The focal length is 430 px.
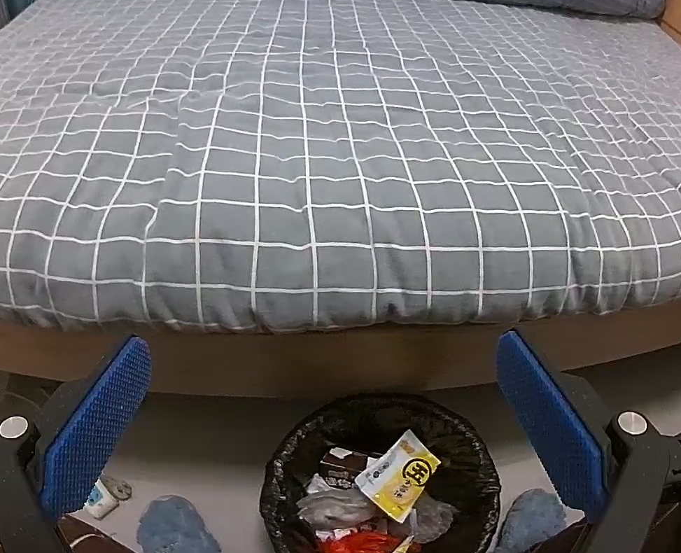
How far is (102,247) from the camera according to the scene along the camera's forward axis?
328mm

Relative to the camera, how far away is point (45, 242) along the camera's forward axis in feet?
1.045

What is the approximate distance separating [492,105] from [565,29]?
0.632 metres

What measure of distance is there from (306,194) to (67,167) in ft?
0.816

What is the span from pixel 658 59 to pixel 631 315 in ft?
2.784

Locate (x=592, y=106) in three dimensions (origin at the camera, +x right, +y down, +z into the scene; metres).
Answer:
(0.399, -0.249, 0.550)

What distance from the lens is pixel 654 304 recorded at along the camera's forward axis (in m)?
0.403

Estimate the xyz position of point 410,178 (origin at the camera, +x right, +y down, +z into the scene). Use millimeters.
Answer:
(66, -91, 393)

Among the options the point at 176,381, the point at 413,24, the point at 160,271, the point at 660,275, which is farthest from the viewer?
the point at 413,24

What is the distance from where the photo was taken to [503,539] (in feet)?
1.978

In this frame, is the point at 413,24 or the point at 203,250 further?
the point at 413,24

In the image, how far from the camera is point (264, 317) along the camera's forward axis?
0.344m

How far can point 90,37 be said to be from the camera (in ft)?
1.975

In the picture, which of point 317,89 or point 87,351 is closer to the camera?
point 87,351

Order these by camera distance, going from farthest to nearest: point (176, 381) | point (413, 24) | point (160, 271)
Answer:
1. point (413, 24)
2. point (176, 381)
3. point (160, 271)

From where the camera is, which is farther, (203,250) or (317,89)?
(317,89)

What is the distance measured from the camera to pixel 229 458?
0.705 metres

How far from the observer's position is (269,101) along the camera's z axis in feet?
1.509

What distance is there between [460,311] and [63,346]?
433 mm

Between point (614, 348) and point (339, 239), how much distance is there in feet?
1.580

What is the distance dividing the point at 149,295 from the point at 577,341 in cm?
50.2

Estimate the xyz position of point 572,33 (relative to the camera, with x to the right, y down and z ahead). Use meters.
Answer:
(0.591, -0.579, 0.831)

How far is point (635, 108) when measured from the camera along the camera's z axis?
1.858ft
